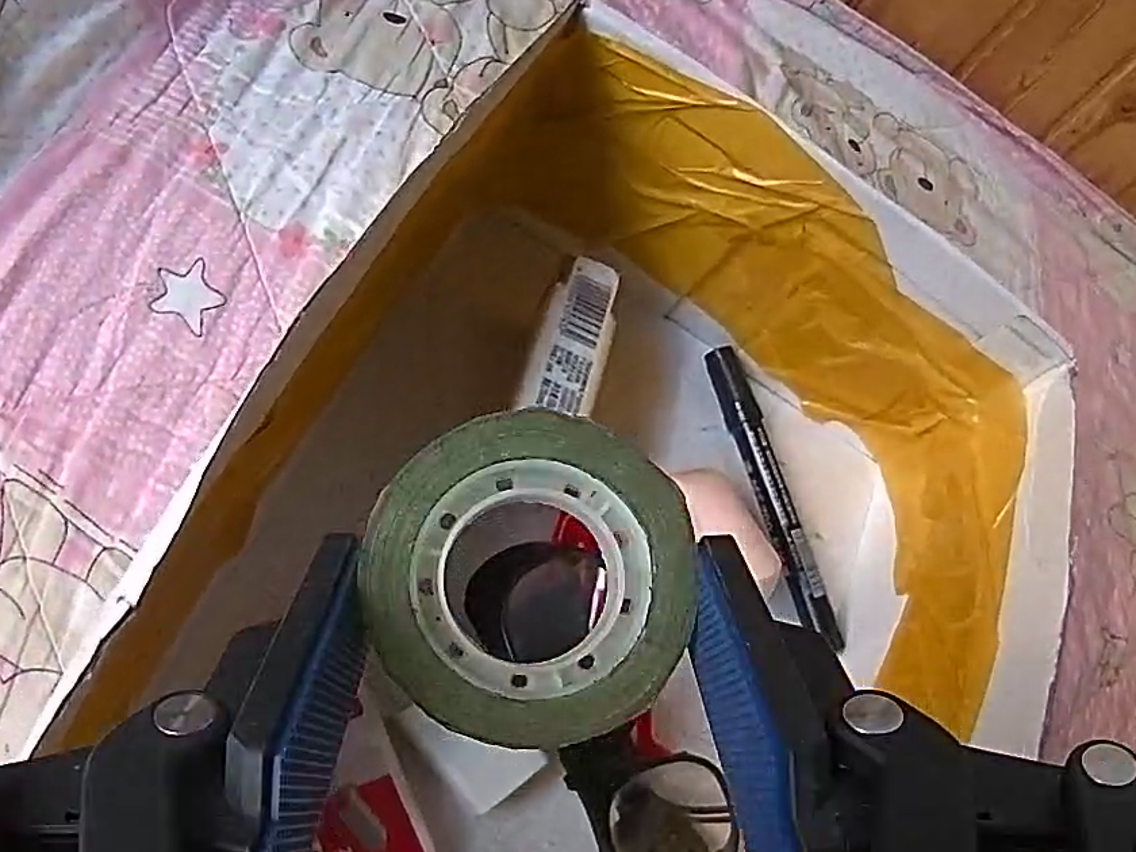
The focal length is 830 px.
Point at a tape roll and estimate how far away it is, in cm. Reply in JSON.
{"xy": [478, 469], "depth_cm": 12.1}
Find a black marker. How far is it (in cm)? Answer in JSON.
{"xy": [741, 414], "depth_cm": 33.3}
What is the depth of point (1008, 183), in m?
0.51
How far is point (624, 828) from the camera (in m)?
0.25
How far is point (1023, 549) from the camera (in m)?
0.23
